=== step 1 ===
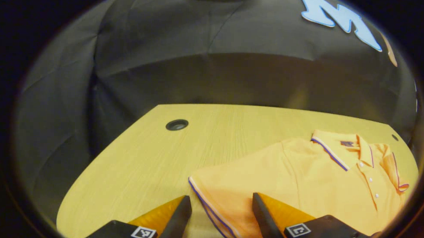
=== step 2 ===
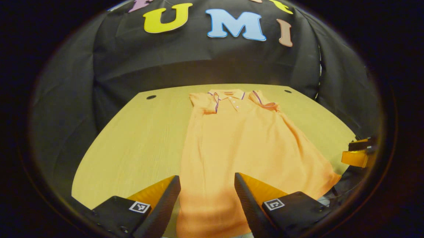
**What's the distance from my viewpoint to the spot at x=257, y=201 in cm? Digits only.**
7.5

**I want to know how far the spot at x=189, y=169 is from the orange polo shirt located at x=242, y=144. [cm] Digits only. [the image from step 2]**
14.3

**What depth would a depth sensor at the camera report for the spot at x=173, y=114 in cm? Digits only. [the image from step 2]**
41.8

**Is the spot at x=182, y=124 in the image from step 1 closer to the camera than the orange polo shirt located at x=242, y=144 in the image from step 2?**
no

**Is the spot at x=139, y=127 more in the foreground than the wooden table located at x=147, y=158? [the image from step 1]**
no

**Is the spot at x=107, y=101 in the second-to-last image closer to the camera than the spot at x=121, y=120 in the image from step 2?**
no

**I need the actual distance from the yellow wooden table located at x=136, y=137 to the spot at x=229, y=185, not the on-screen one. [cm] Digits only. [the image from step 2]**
28.9

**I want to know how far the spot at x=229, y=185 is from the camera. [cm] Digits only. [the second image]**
18.2

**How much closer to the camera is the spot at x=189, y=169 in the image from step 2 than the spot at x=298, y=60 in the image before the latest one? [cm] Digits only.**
11.3

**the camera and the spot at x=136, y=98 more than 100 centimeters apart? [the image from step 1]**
no

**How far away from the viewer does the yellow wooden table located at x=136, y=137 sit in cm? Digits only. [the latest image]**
29.1

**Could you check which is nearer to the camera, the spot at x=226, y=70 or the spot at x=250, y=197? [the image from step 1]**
spot at x=250, y=197

